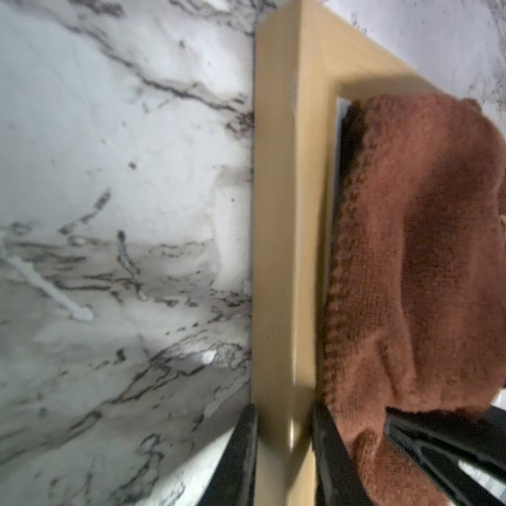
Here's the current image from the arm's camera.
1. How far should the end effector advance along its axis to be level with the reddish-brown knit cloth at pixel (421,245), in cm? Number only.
2.3
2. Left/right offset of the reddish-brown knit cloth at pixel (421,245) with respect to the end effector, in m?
right 0.048
